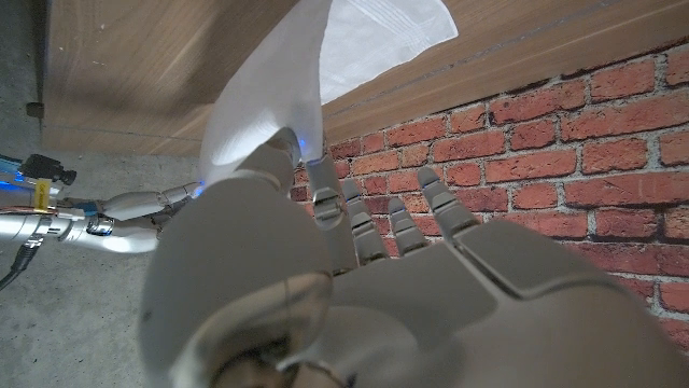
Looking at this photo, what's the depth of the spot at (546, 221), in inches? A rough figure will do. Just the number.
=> 23
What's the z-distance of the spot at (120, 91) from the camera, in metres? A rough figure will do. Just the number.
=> 0.39
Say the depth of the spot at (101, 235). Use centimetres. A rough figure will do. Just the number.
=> 31
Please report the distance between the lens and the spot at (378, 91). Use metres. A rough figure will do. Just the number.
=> 0.51
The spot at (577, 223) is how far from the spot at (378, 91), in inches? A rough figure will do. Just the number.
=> 21
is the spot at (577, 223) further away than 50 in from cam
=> no
